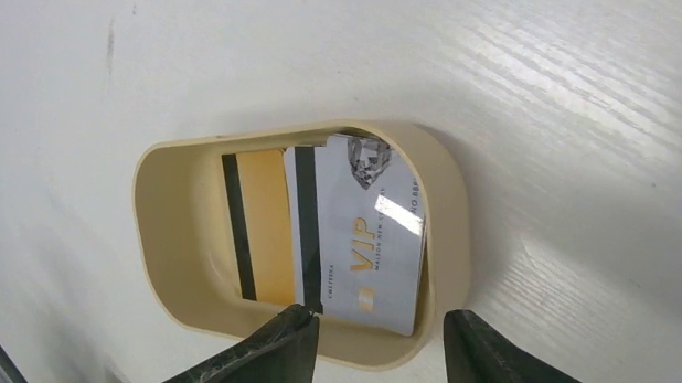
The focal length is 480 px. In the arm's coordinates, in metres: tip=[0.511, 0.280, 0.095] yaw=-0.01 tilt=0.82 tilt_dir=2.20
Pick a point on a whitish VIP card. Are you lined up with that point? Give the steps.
Whitish VIP card: at (353, 187)
Going straight down, the gripper lands at: (447, 271)
Offset right in the picture ≈ -0.054 m
Offset up in the picture ≈ 0.028 m
Picture right, in the arm's axes = (cos(yaw), sin(yaw)) = (cos(-0.01), sin(-0.01)) = (1.000, -0.010)
Picture up, in the arm's axes = (-sin(yaw), cos(yaw)) = (0.010, 1.000)
Move = offset right · picture right + offset up · picture up = -0.054 · (1.000, -0.010) + 0.028 · (0.010, 1.000) = (-0.054, 0.029) m
Target = tip + move = (0.511, 0.280) + (-0.054, 0.029) = (0.457, 0.309) m
Distance to move = √((-0.054)² + 0.029²) = 0.061 m
Lined up (within 0.02 m)? 0.061 ≥ 0.02, so no
